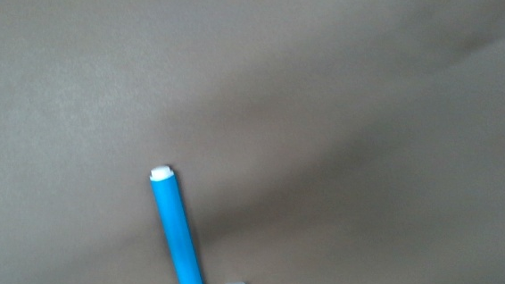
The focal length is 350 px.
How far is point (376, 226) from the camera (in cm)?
24.1
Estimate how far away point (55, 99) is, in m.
0.215
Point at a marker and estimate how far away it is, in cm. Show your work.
Location: (162, 178)
Edges: (173, 259), (194, 254)
Apparent size = √((194 − 173)² + (259 − 254)²) = 22 px
Real size ≈ 1.5 cm
Depth = focal length × real size ÷ apparent size = 350 × 1.5 ÷ 22 = 23.9 cm
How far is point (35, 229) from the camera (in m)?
0.235
